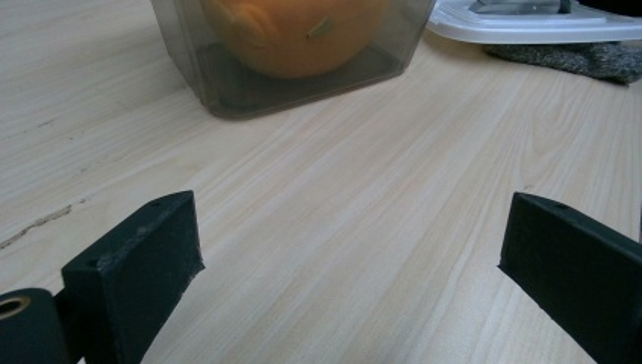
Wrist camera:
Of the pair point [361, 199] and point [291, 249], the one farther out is point [361, 199].
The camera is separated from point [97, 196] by 186 millimetres.
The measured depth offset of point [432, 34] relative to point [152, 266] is 311 millimetres.
